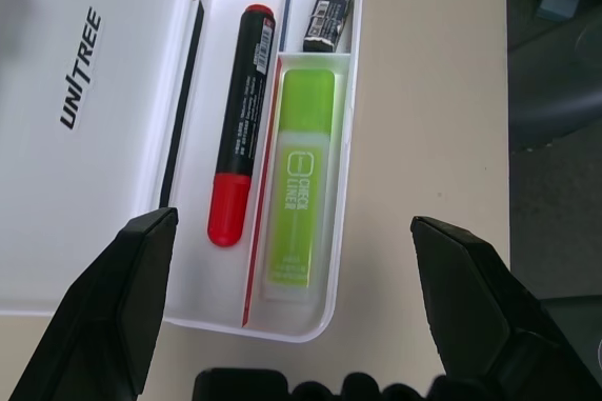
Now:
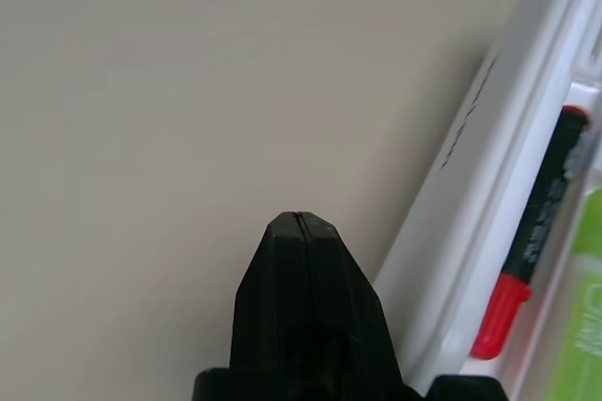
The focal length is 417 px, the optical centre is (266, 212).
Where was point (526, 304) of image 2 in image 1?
[252, 190]
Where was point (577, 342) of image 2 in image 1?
[286, 204]
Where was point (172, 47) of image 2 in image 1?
out of view
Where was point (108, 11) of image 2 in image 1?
out of view
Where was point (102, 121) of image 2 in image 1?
out of view
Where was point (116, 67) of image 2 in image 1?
out of view
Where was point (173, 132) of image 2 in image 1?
out of view
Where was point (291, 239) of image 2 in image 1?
on the gripper
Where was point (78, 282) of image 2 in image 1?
out of view
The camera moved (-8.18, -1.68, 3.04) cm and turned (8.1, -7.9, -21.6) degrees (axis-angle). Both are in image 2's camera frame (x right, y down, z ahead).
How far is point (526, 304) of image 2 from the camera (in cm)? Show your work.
In image 1: (252, 190)
Lens distortion: small
Without the rotation = (252, 190) rotated by (-8.1, 7.9, 21.6) degrees = (307, 255)
Disparity in x = 307 - 526 = -219 px
Pixels from centre = 307 - 266 = 41 px
Depth = (focal length * move right - pixels from centre * move ahead) / disparity = (417 * (-8.18) - 41 * 3.04) / (-219) = (-3411.06 - 124.64) / (-219) = -3535.7 / (-219) = 16.1 cm
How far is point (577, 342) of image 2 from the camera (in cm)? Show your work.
In image 1: (286, 204)
Lens distortion: small
Without the rotation = (286, 204) rotated by (-8.1, 7.9, 21.6) degrees = (334, 281)
Disparity in x = 334 - 577 = -243 px
Pixels from centre = 334 - 266 = 68 px
Depth = (focal length * move right - pixels from centre * move ahead) / disparity = (417 * (-8.18) - 68 * 3.04) / (-243) = (-3411.06 - 206.72) / (-243) = -3617.78 / (-243) = 14.9 cm
